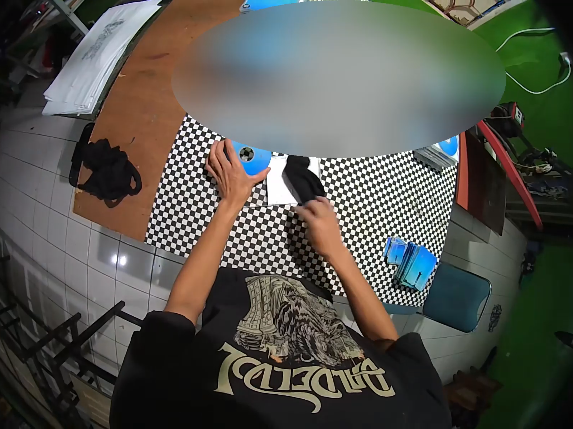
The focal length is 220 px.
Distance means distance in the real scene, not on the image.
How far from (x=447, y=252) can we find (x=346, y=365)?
6.413 ft

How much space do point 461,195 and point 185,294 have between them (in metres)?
1.059

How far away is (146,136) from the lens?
1.572ft

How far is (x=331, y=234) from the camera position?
453mm

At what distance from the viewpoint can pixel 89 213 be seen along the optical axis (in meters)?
0.447

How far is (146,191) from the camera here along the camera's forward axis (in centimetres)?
48.4

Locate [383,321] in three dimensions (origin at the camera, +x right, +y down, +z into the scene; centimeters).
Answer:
(21.2, 22.8, 40.0)

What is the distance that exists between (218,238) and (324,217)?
0.225 meters

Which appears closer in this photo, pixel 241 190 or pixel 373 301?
pixel 373 301

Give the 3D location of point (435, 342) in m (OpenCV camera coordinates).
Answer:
(1.530, 1.264, 1.559)

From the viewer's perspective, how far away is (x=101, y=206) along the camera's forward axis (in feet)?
1.494

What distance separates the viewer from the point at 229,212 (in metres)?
0.474

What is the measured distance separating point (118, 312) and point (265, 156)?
1.504 m

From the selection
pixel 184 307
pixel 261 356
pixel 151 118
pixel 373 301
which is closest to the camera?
pixel 261 356

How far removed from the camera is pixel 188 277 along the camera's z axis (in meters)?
0.358

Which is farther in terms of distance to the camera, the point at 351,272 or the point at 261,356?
the point at 351,272

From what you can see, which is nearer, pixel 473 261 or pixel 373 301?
pixel 373 301

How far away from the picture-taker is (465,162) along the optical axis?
0.755 m

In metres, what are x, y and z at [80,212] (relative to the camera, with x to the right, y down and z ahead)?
(-0.611, -0.012, 0.442)

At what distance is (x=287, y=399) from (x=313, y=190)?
45.6 centimetres

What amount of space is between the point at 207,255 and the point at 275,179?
250 millimetres

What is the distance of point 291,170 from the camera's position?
0.536 m

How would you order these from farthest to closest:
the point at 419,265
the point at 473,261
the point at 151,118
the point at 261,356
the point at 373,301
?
the point at 473,261 → the point at 419,265 → the point at 151,118 → the point at 373,301 → the point at 261,356
